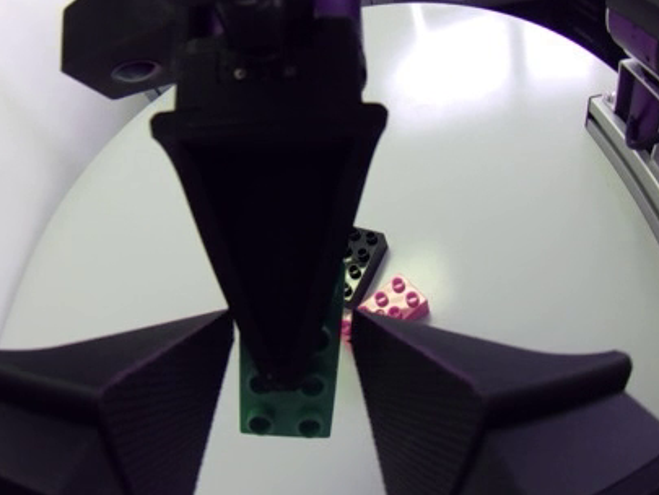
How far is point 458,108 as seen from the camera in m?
0.373

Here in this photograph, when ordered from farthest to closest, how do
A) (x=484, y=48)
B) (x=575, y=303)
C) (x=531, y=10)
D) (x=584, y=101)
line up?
(x=531, y=10) > (x=484, y=48) > (x=584, y=101) > (x=575, y=303)

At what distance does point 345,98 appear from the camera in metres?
0.069

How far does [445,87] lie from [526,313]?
288 millimetres

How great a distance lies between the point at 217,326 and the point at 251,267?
1.8 centimetres

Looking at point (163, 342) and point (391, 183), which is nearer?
point (163, 342)

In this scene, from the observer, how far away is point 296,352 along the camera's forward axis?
9.6cm

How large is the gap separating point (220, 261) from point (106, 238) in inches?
18.95

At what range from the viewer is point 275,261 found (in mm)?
87

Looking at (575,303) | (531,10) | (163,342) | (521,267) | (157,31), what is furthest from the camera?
(531,10)

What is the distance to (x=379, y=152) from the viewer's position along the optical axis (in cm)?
37.4

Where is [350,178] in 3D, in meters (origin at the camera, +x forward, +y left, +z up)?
(0.077, -0.005, 0.014)

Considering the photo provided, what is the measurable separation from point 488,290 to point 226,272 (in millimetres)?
225

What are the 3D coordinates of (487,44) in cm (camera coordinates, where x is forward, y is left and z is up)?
(42.5, -22.8, 27.3)

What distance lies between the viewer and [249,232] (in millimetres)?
85

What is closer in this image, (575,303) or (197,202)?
(197,202)

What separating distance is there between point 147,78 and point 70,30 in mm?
34

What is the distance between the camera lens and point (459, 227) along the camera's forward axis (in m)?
0.294

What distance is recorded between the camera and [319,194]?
8.2 centimetres

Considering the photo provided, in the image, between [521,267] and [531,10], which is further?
[531,10]

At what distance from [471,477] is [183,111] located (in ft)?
0.266

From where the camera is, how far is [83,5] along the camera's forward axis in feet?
0.264

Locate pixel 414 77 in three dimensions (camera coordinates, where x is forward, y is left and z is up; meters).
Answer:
(0.433, -0.114, 0.215)
